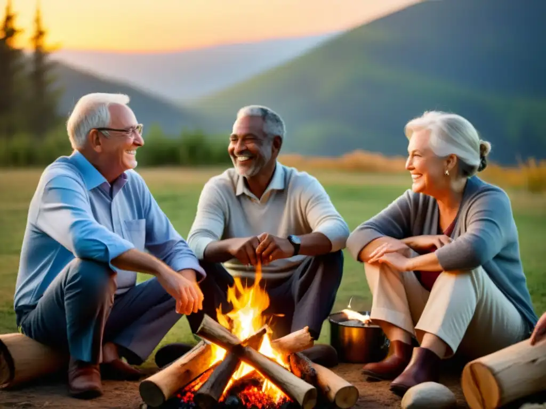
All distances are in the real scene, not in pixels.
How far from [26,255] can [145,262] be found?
0.79 m

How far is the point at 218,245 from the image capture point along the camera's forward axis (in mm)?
3928

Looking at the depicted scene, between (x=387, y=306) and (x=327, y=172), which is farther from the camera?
(x=327, y=172)

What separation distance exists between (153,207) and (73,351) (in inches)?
38.4

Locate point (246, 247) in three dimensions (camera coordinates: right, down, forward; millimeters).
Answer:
(-146, 233, 3807)

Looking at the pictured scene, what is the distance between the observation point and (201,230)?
4.12 metres

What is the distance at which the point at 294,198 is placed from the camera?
4254 millimetres

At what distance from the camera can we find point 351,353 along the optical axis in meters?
4.12

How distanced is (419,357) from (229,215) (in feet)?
4.99

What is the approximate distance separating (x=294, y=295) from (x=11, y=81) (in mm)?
16474

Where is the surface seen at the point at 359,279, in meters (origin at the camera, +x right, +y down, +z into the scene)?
(0.88, 0.76, 7.14)

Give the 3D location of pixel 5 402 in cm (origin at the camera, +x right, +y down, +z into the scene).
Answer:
(-125, 93, 327)

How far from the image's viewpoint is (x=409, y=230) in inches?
159

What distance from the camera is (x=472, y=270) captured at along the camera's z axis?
341cm

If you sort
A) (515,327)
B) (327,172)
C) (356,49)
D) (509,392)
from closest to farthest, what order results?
(509,392) < (515,327) < (327,172) < (356,49)

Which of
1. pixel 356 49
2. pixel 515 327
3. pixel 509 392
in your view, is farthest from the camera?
pixel 356 49

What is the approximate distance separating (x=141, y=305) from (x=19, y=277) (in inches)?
25.9

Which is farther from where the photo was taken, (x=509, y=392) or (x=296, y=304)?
(x=296, y=304)

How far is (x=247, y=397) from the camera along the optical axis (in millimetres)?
3104

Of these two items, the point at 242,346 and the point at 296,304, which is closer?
the point at 242,346

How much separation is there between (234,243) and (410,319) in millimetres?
1035

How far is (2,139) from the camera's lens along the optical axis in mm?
17953

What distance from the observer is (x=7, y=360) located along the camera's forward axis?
3523 mm
